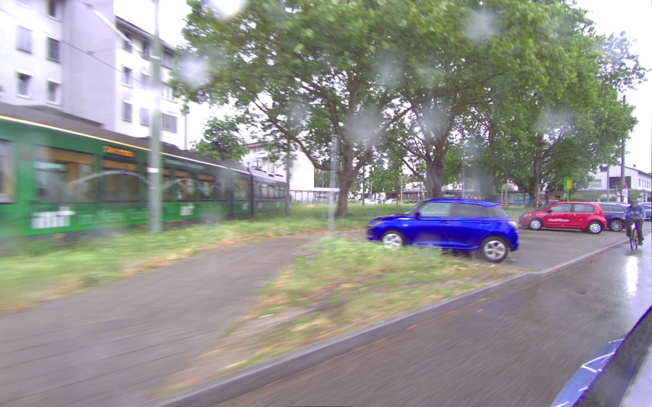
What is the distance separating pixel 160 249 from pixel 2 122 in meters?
3.90

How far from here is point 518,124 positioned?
24.5m

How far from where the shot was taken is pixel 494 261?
8.07 m

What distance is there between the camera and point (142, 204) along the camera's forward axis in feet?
35.3

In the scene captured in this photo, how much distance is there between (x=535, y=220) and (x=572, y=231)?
5.07ft

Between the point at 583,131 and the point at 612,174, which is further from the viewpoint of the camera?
the point at 612,174

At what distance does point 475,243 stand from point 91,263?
7.98 m

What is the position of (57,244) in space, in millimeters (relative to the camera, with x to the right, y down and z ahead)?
(-5153, 835, 6570)

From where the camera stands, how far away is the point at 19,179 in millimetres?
7068

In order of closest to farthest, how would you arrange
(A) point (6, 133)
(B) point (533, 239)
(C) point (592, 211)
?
(A) point (6, 133) < (B) point (533, 239) < (C) point (592, 211)

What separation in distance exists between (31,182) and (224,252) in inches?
169

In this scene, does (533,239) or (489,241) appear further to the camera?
(533,239)

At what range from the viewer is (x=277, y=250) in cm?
842

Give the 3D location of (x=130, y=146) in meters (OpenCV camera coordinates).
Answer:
(-5.88, -1.59, 10.34)

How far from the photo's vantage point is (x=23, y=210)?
712 cm

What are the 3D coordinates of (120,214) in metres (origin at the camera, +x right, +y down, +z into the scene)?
(-5.87, 0.42, 9.81)

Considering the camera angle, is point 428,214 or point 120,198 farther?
point 120,198

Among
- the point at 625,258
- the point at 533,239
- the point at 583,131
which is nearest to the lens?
the point at 625,258

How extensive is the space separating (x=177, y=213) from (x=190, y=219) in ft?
3.07

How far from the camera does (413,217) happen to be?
8.77 m

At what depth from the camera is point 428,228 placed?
28.3 feet

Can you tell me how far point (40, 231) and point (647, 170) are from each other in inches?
3639

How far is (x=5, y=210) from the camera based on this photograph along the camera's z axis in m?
6.80
